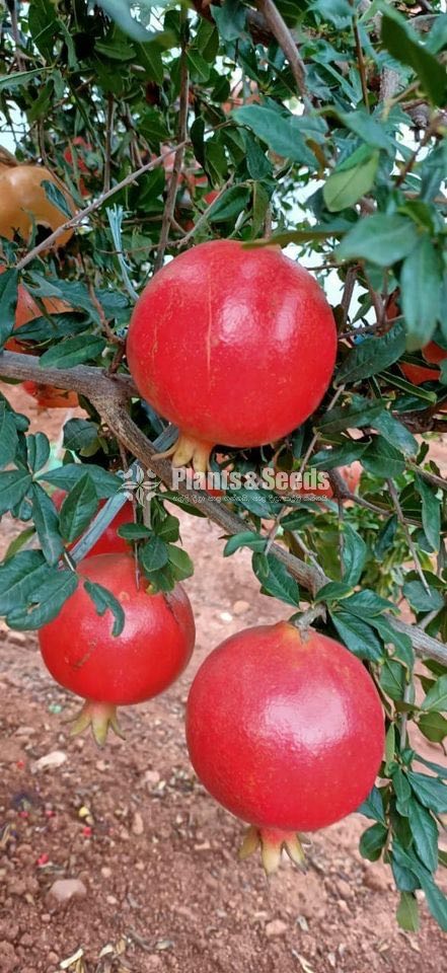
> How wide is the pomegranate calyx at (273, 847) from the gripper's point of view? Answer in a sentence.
The pomegranate calyx at (273, 847) measures 0.030 metres across.
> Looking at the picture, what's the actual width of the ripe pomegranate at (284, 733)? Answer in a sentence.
To grasp the ripe pomegranate at (284, 733), the gripper must open about 0.083 metres.
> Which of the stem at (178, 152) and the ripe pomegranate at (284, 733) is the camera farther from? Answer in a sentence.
Between the stem at (178, 152) and the ripe pomegranate at (284, 733), the object deeper in the scene is the stem.
